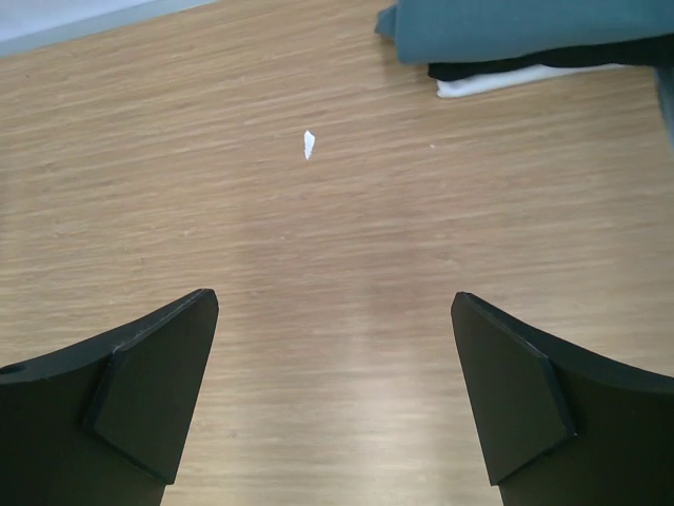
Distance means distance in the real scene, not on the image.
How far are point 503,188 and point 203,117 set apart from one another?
12.06 inches

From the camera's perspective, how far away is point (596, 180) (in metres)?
0.334

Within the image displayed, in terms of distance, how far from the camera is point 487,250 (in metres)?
0.344

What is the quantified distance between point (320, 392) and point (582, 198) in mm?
271

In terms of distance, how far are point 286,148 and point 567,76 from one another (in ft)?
0.849

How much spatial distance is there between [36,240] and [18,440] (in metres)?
0.488

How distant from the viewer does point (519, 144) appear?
1.159ft

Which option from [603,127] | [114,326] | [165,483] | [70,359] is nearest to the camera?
[70,359]

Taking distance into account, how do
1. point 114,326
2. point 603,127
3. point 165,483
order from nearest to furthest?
point 165,483 < point 603,127 < point 114,326

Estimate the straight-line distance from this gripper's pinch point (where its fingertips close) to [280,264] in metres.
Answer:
0.239

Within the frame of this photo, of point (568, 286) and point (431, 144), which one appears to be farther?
point (431, 144)

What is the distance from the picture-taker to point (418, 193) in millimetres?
366

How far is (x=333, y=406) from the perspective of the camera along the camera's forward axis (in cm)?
34.9

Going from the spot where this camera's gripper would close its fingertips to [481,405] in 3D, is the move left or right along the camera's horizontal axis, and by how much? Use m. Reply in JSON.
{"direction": "right", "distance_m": 0.045}

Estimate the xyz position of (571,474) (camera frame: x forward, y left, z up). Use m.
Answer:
(0.075, -0.043, -0.041)

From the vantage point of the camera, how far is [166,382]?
11.0cm

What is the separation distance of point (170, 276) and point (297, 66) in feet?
0.809

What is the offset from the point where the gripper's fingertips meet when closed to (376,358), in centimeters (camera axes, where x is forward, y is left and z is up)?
(19.9, -3.5, -7.2)

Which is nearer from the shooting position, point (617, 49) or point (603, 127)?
point (617, 49)

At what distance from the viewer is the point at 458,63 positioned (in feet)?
1.105

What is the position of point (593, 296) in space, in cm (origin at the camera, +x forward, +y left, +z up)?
(32.0, -19.9, -3.5)

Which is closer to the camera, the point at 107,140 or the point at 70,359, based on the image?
the point at 70,359

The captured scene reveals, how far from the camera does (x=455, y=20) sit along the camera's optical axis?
0.965ft

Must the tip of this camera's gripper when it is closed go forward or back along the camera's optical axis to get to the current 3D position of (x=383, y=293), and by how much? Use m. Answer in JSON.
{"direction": "forward", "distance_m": 0.207}

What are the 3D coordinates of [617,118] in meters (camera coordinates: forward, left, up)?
(0.339, -0.232, 0.111)

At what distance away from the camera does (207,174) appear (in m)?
0.418

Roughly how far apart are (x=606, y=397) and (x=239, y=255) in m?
0.357
